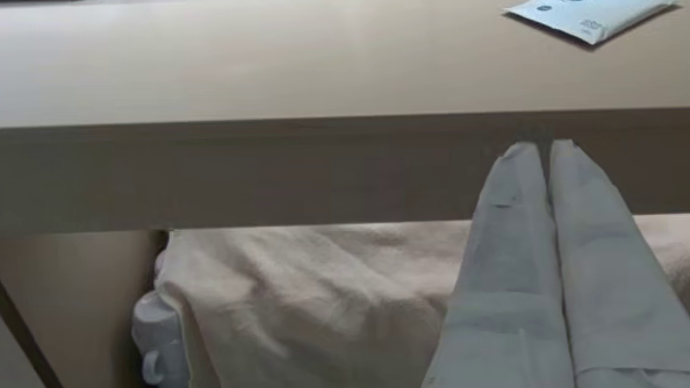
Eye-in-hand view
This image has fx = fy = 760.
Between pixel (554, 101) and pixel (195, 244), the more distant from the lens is pixel (195, 244).
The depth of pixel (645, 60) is 21.9 inches.
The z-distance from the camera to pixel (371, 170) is 22.4 inches.
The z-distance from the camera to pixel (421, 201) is 22.8 inches.
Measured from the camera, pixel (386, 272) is 34.1 inches away.
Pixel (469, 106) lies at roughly 21.1 inches from the camera.
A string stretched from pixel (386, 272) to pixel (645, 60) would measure 16.1 inches.
